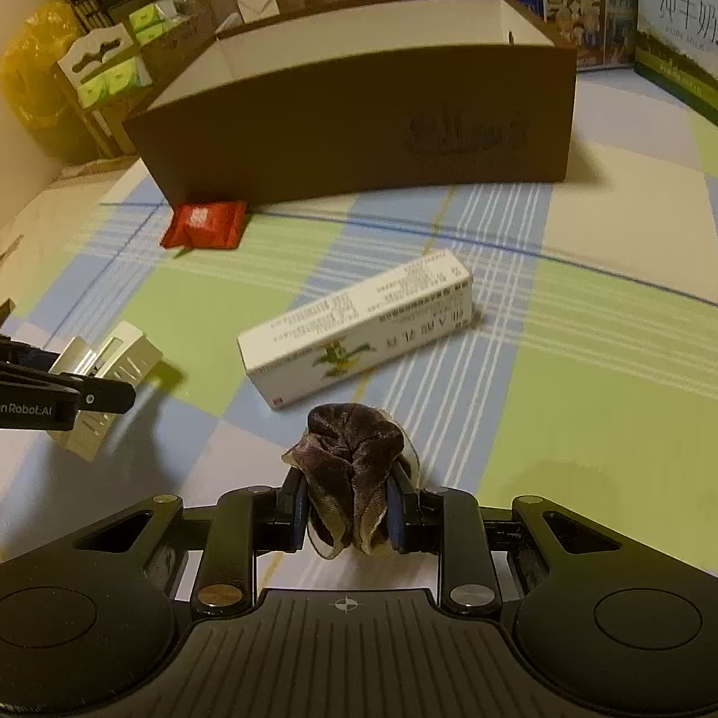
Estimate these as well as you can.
Q: What does the long white carton at 341,335 measure across?
A: 4.4 centimetres
Q: How long does the long white carton at 341,335 measure from end to end?
A: 12.5 centimetres
